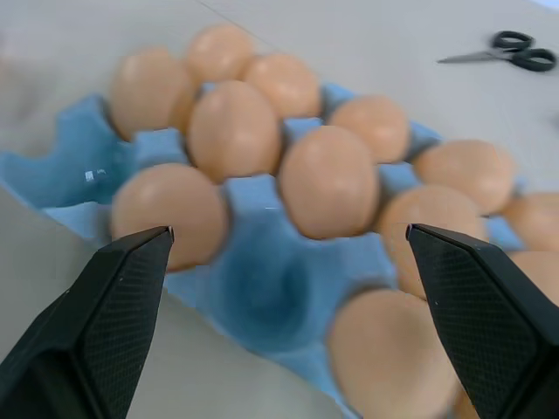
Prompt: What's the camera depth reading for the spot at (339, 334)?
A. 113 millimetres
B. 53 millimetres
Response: A.

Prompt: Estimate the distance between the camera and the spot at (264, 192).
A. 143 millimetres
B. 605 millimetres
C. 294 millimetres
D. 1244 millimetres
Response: A.

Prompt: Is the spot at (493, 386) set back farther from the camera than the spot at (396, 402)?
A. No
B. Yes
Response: A.

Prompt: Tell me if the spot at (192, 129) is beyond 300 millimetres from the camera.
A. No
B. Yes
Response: A.

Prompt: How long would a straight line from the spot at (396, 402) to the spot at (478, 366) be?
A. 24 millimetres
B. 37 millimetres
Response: B.

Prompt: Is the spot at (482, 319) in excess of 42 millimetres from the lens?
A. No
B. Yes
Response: B.

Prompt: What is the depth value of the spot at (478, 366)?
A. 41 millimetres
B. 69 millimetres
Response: B.

